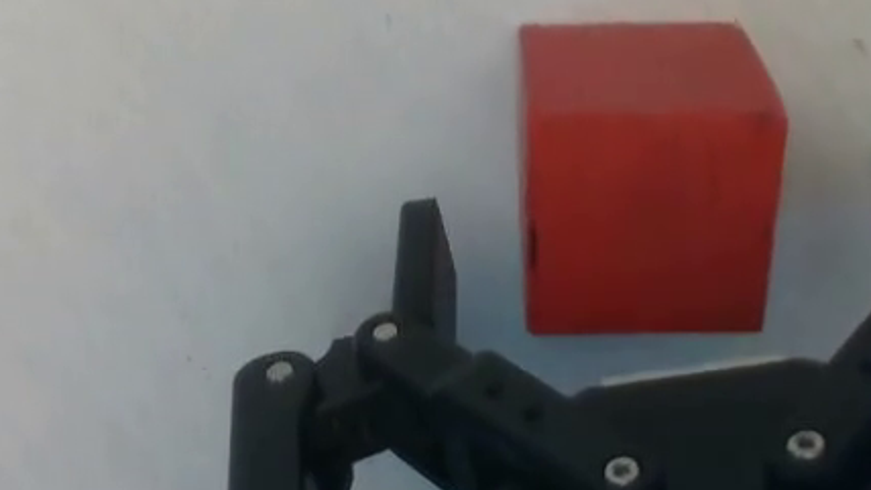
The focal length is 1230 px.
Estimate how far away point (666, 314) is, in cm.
25.2
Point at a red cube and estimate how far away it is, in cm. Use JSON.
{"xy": [650, 169], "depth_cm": 23.5}
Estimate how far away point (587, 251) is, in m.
0.24
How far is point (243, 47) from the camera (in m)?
0.27
